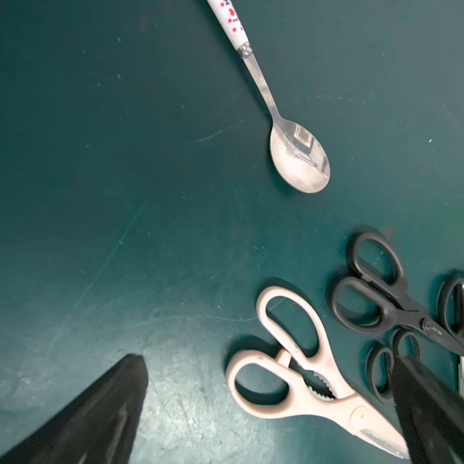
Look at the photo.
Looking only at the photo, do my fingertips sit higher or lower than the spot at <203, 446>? higher
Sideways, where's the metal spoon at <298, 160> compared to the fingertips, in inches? right 0.7 inches
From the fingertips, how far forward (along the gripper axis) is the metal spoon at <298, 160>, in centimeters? 10.6 centimeters
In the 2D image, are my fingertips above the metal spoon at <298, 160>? no
